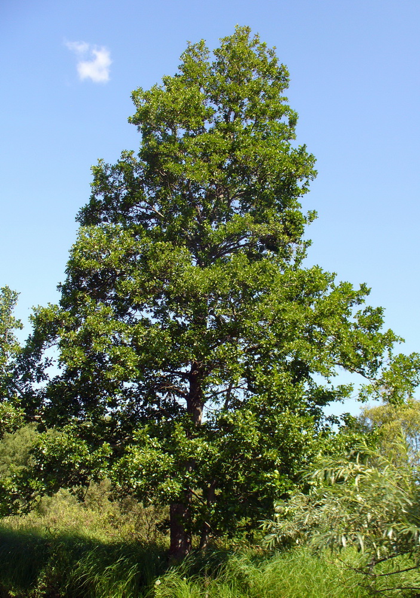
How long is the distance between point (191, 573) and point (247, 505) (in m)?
2.01

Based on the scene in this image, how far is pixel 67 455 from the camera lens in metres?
10.5

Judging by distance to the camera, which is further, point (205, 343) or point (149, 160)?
point (149, 160)

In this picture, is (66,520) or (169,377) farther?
(66,520)

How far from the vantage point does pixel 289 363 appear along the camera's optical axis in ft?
37.2

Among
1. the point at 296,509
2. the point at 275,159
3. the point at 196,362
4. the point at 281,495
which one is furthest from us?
the point at 275,159

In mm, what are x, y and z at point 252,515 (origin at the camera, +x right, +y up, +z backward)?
(920, -4683, -10180)

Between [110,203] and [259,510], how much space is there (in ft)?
33.5

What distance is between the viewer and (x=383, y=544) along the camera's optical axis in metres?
5.55

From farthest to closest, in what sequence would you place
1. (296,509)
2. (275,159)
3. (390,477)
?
(275,159) → (296,509) → (390,477)

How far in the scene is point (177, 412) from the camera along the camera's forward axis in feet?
44.0

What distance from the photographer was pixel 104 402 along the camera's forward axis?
12.2 metres

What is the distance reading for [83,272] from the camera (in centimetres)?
1266

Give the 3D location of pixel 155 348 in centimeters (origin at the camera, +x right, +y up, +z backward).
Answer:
(-131, -119, -1130)

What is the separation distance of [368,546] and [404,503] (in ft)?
2.50

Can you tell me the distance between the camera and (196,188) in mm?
15266

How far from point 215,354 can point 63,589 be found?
22.3 feet

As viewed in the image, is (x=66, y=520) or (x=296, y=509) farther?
(x=66, y=520)

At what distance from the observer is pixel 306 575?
9.28 metres

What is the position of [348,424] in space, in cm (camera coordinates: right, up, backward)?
(346, -314, -1177)

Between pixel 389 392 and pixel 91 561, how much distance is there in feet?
27.7

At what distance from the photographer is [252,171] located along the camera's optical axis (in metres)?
14.6

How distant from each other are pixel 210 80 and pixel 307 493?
13.8 metres
